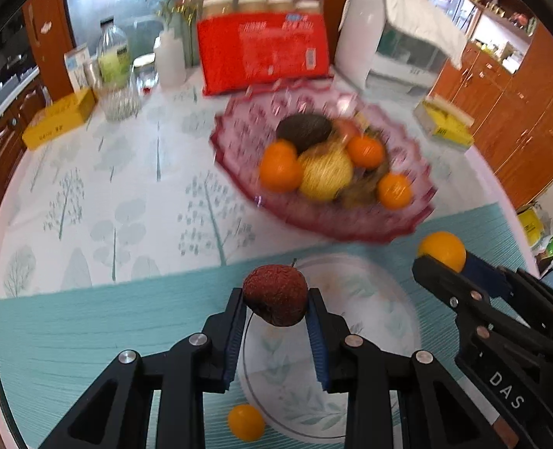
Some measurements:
### Find the depth of the point at (302, 406). (Unit: meters)
0.173

### please estimate depth for the small red fruit at pixel (276, 294)
(Unit: meters)
0.104

### What is the direct line distance between the point at (112, 339) and the small red fruit at pixel (276, 294), in meters?
0.201

### From where this photo was taken, how far away is the point at (428, 246), in meters?
0.125

